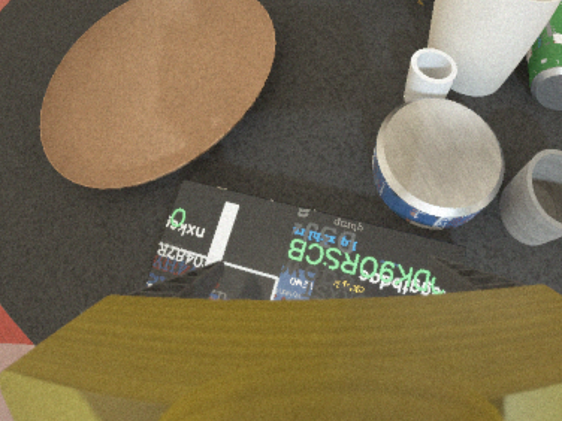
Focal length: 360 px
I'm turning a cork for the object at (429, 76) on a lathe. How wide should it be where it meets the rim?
2.5 centimeters
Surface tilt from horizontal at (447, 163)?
0 degrees
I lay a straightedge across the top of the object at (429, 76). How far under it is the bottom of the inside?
3.7 centimeters
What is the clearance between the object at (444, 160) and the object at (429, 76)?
0.5 centimeters
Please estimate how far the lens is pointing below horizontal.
70 degrees
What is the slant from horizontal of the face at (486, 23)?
88 degrees
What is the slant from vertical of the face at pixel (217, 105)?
90 degrees
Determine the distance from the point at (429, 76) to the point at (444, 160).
8.5 centimeters
